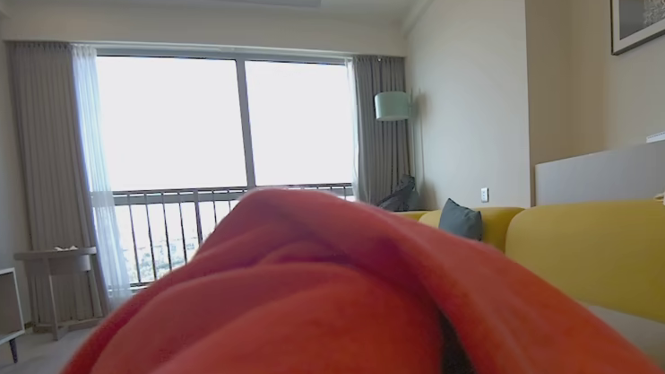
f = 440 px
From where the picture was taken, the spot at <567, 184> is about 173cm away.
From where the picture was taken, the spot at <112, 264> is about 340cm away.
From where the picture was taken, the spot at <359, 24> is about 382cm away.
